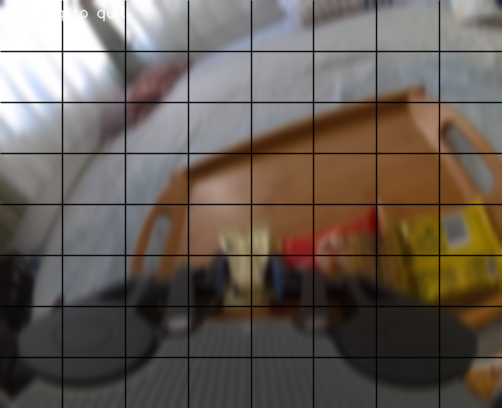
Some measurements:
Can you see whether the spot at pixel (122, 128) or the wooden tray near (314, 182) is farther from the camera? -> The farther one is the spot at pixel (122, 128).
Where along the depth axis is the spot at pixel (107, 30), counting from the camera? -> I'd say 1.037 m.
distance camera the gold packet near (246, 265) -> Roughly 0.136 m from the viewpoint.
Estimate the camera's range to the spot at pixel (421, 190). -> Somewhere near 0.159 m.
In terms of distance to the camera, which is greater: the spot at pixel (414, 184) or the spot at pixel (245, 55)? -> The spot at pixel (245, 55) is further away.
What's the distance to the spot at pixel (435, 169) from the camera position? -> 0.160 m, roughly.
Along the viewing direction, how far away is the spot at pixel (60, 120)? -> Roughly 0.850 m.
